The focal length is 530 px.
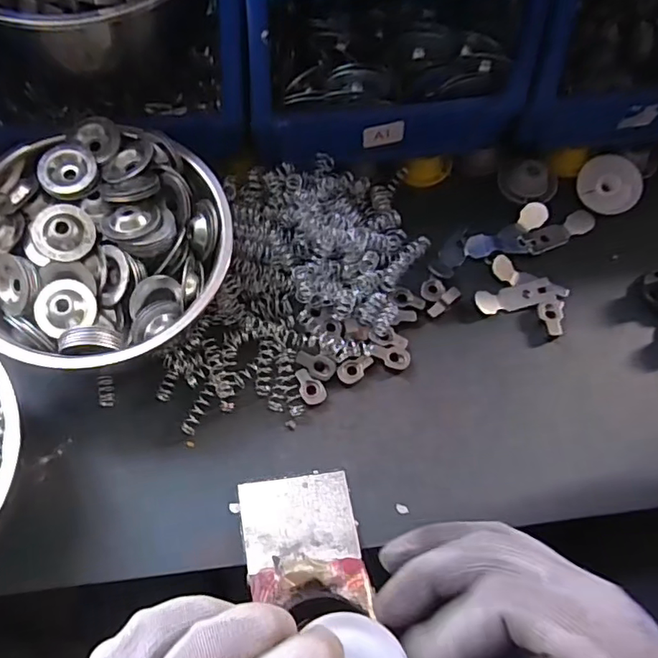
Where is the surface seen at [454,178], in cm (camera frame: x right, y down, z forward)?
(10.3, -12.3, 50.1)

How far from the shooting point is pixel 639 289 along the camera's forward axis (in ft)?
1.497

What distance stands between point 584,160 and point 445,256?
14.7 cm

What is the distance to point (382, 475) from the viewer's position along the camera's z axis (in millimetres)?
371

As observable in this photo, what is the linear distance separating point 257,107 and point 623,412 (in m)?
0.341

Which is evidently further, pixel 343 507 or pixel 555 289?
pixel 555 289

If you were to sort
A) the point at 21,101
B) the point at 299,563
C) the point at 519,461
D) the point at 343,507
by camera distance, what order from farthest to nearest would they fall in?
the point at 21,101
the point at 519,461
the point at 343,507
the point at 299,563

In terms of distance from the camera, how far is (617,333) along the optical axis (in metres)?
0.440

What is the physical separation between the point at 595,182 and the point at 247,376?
334 mm

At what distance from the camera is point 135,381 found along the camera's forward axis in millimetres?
378

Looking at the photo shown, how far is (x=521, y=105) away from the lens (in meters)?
0.441

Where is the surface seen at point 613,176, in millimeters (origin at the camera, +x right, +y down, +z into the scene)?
(230, -119, 499)

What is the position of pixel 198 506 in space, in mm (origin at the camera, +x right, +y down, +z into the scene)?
(-91, 124, 349)

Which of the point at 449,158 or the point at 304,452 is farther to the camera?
the point at 449,158

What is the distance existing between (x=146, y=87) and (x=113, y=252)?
0.177m

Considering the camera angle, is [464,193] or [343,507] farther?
[464,193]

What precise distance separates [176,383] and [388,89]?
259 millimetres

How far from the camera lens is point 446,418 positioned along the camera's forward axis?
397 mm

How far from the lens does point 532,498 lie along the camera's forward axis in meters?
0.378

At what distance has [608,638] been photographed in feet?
0.566

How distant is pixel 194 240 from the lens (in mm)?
368

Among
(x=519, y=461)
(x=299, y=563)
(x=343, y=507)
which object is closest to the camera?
(x=299, y=563)

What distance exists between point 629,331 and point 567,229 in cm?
9.9
